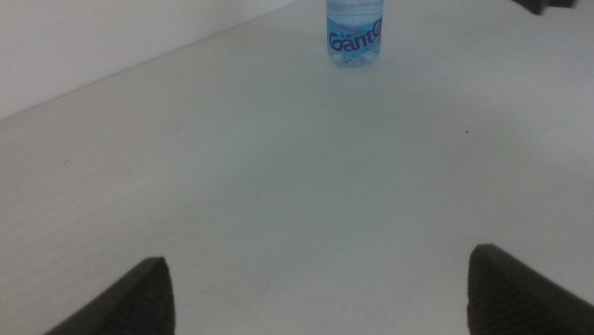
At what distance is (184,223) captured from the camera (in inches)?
17.67

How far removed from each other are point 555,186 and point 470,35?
0.902ft

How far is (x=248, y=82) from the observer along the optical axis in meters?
0.611

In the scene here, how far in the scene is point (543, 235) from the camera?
39.6cm

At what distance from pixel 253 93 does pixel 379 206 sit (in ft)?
0.773

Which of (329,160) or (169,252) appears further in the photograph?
(329,160)

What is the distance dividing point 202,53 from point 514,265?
0.619 m

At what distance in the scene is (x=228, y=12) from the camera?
0.658 m

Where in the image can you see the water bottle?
[354, 18]

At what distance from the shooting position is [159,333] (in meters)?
0.107

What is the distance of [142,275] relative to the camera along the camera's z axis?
0.340 ft

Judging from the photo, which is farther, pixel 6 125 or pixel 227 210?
pixel 6 125

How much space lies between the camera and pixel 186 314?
381 millimetres

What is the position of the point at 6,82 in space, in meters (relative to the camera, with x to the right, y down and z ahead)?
(-0.325, -0.096, 0.554)

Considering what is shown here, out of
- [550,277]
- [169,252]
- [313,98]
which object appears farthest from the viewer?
[313,98]

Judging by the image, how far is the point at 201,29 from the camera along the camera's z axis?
0.649 meters

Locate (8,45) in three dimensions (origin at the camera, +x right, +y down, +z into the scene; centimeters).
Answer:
(-31.1, -13.1, 53.1)

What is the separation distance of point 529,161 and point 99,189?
0.421m
